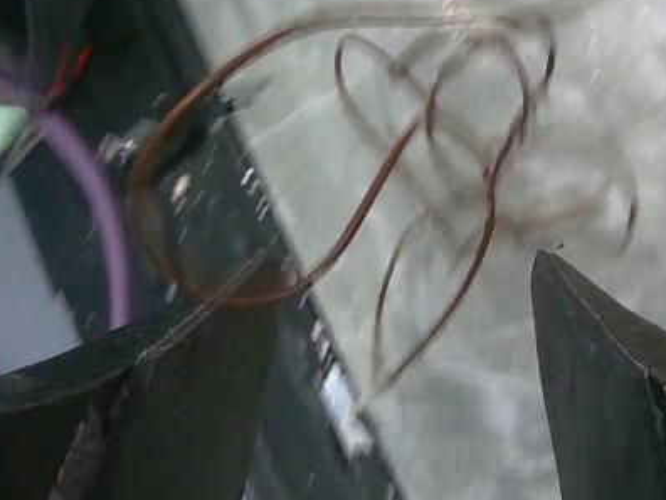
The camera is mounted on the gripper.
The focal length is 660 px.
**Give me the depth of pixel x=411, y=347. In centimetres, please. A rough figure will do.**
23 centimetres

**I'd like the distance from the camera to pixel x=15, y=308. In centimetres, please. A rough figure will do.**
34 centimetres

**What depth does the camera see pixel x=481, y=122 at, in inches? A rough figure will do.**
8 inches

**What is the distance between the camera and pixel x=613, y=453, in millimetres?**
80 millimetres

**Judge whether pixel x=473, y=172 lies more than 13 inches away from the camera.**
no

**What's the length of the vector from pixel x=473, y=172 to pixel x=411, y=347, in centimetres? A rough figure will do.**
6 centimetres

